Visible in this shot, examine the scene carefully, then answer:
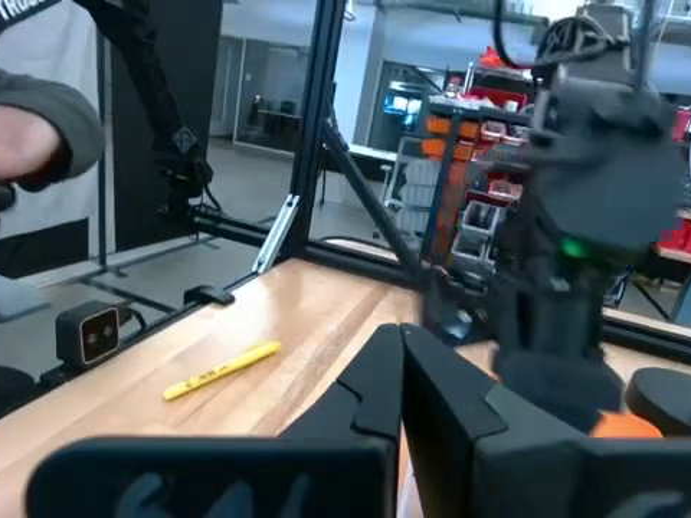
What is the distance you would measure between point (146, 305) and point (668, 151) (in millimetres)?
2284

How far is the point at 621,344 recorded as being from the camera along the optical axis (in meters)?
0.669

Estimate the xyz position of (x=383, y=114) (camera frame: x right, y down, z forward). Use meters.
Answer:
(0.387, -1.461, 4.738)

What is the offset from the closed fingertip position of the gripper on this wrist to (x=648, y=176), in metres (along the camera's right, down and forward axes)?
(0.127, -0.057, 0.104)

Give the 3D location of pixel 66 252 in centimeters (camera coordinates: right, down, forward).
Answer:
(-133.0, -3.1, 225.7)

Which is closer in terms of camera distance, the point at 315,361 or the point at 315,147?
the point at 315,361

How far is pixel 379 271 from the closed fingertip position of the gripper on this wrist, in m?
0.660

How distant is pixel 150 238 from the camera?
273.6 cm

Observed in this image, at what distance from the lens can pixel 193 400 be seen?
40.3 centimetres

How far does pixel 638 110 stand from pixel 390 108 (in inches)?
186.23

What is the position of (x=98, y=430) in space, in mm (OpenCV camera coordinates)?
(-183, 128, 350)

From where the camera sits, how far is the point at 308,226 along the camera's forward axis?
803 mm

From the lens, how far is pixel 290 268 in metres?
0.752

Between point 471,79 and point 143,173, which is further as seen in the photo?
point 471,79

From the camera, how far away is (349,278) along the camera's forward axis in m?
0.753

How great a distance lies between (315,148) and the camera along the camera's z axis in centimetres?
75.3

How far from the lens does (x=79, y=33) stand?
205.4cm

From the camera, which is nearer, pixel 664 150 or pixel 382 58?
pixel 664 150

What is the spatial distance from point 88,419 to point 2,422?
0.184 ft

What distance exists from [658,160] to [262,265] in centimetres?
57.8

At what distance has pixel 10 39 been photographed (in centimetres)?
180.6

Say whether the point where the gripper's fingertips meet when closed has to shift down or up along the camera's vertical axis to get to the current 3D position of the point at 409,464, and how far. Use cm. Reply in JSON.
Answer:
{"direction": "down", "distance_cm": 14.1}

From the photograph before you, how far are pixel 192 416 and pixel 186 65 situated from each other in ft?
8.765

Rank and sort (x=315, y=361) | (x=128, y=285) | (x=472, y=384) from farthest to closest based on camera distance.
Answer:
(x=128, y=285) → (x=315, y=361) → (x=472, y=384)

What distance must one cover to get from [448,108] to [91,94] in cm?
169.0

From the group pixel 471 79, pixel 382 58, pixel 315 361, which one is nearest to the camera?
pixel 315 361

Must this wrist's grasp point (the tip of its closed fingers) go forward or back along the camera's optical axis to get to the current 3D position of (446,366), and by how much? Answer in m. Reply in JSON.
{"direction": "back", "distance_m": 0.027}
